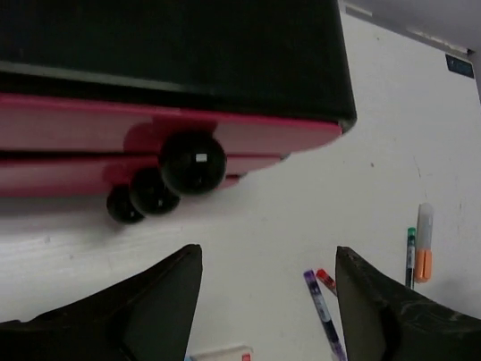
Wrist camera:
the orange marker at x=424, y=259 forward offset from the gripper tips along the approach axis: 18.5 centimeters
forward gap from the gripper tips along the approach axis to the black knob at x=191, y=157: 3.2 centimeters
the black knob at x=191, y=157 left or right of hand: Left
